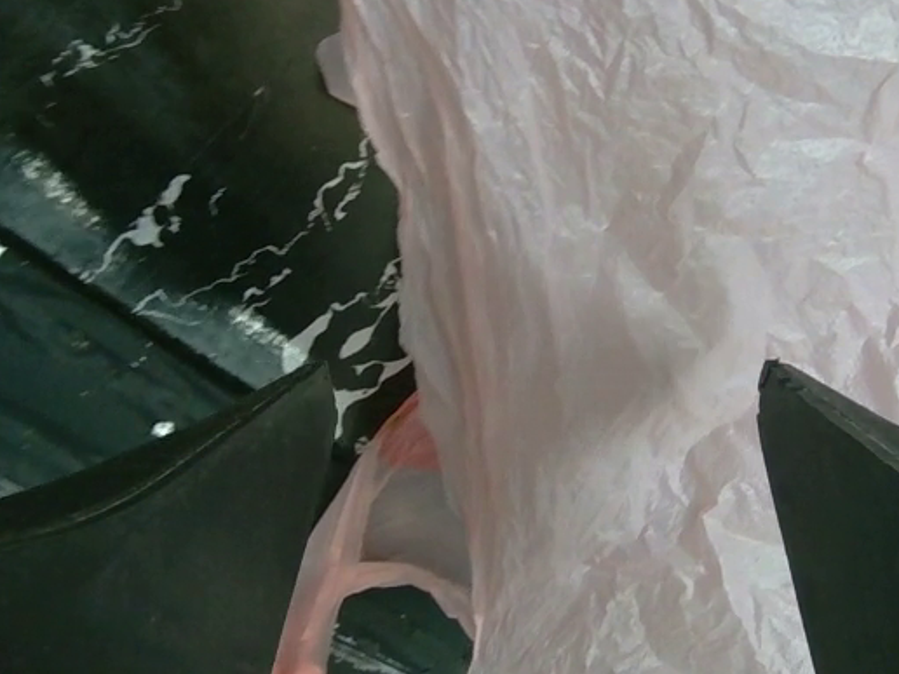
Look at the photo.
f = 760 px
**Question:** I want to know the distance between the gripper fingertips and the bag at (831, 115).
**Answer:** About 2.9 inches

